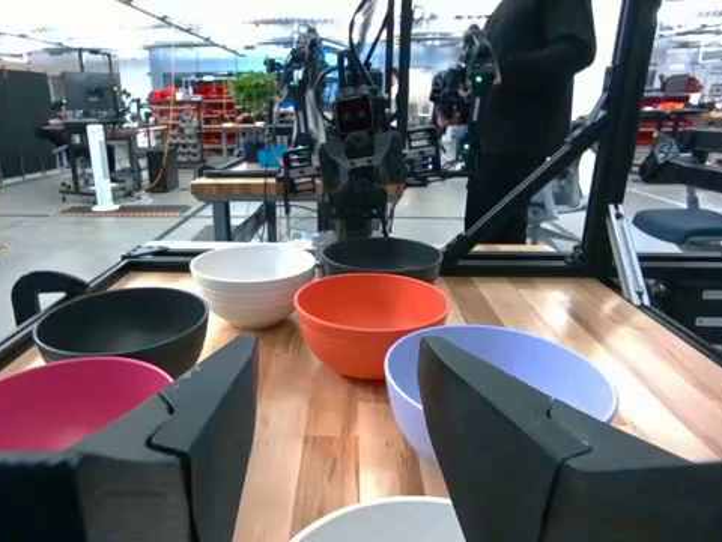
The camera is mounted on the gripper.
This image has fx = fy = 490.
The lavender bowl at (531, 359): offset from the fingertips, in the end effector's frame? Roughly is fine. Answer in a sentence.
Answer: You'd move 7 in to the right, 5 in down and 9 in forward.
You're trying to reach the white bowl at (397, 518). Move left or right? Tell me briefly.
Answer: Right, as far as I can tell.
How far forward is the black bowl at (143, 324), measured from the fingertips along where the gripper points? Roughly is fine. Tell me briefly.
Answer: Close to 14 in.
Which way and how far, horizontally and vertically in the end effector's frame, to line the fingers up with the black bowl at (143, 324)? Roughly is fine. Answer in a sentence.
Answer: It's 7 in to the left and 7 in down in the gripper's frame.
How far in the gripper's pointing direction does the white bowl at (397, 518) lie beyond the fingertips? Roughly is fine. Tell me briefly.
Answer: Approximately 3 in.
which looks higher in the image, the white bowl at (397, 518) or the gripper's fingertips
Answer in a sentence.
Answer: The gripper's fingertips are higher in the image.
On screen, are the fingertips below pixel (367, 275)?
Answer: Yes.
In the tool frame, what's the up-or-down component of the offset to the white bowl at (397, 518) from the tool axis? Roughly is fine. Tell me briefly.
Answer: Jog 5 in down.
